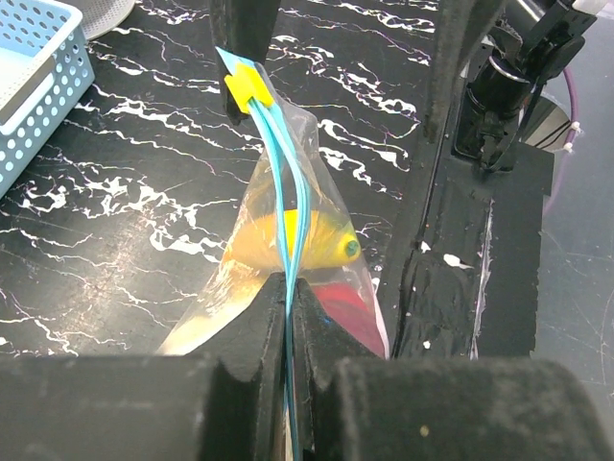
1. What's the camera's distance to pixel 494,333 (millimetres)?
376 mm.
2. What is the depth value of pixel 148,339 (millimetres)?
341 mm.
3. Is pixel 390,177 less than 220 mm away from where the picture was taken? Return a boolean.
False
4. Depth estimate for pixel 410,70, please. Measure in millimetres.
530 mm.
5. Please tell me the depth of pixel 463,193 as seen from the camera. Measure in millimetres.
451 mm.
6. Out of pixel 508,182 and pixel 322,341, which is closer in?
Pixel 322,341.
